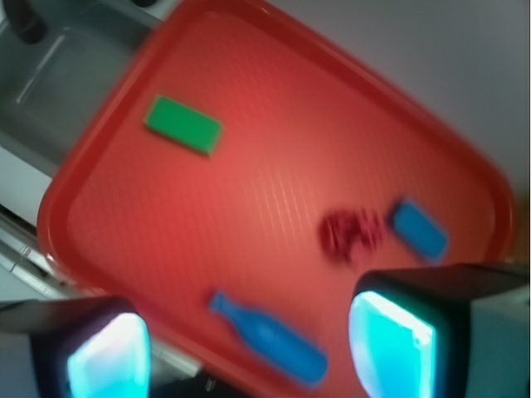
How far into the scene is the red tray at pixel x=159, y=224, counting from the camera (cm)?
23.4 centimeters.
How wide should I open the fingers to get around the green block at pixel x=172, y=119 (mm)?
That'd be about 30 millimeters.
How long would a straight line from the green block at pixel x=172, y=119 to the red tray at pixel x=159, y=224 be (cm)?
It comes to 8.9 centimeters.
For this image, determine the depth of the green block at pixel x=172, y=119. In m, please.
0.229 meters.
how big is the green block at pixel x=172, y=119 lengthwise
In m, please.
My estimate is 0.062 meters.
